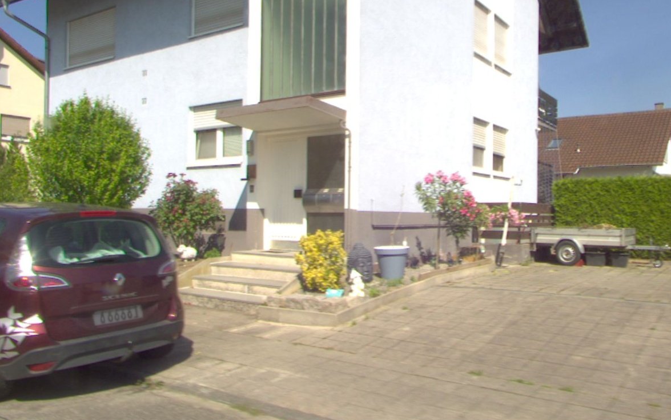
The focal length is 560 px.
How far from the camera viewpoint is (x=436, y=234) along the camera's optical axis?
11672 mm

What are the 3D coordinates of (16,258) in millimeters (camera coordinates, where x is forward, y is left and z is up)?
(4917, 2606, -383)

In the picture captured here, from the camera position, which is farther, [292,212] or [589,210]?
[589,210]

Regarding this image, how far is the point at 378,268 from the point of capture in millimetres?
10016

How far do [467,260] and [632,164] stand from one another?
58.1 ft

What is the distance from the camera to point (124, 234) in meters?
6.14

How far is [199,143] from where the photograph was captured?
1321 centimetres

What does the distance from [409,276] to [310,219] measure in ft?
7.75

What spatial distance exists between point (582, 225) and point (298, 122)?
306 inches

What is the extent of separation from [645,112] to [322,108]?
2735 centimetres

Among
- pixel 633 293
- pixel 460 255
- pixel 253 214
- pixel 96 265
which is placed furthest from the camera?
pixel 460 255

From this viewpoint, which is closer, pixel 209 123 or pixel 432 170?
pixel 432 170

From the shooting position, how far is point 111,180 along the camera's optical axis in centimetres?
1030

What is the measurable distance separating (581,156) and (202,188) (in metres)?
21.5

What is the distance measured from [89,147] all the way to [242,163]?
9.68 feet

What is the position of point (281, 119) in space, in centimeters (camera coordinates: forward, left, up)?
(999, 93, 153)

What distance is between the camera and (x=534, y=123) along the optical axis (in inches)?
649

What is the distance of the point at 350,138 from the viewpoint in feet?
31.7

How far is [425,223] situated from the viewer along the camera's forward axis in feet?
37.2

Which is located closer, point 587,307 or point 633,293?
point 587,307

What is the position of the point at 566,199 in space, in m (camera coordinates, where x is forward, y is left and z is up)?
(13.67, -5.85, 0.27)

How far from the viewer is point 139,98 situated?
46.9 ft

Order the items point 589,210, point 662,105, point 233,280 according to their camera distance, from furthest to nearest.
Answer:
point 662,105
point 589,210
point 233,280
